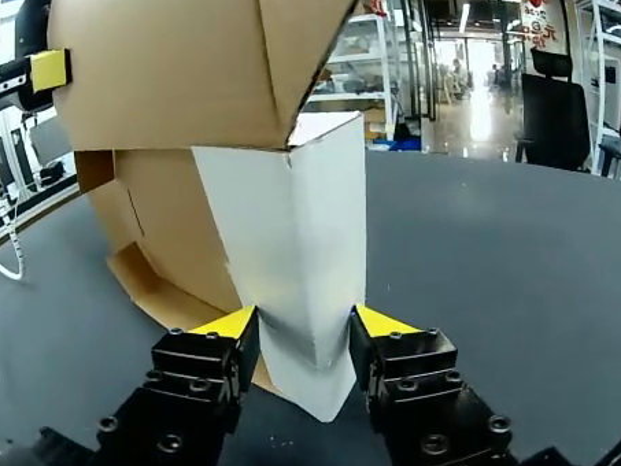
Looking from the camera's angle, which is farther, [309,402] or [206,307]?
[206,307]

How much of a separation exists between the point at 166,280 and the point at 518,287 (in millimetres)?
292

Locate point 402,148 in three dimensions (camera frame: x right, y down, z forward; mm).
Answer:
(815, -733, 2386)

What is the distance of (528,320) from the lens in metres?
0.148

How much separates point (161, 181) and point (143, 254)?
0.096m

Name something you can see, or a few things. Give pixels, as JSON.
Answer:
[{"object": "brown panels", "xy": [181, 15]}]

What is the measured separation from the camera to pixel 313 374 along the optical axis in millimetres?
105

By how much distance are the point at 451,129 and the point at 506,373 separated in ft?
13.329

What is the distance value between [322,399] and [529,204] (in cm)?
31.6

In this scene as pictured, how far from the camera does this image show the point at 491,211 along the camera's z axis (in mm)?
273

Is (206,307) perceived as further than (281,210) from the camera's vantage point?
Yes

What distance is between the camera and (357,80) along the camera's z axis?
2.401 m

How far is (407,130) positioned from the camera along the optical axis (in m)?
2.453

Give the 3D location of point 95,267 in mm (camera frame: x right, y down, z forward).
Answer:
(-252, 48, 270)

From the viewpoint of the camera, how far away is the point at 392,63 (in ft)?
7.310

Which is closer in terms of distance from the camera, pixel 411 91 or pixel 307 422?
pixel 307 422

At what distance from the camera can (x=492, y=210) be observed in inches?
10.80

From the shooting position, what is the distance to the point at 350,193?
86mm
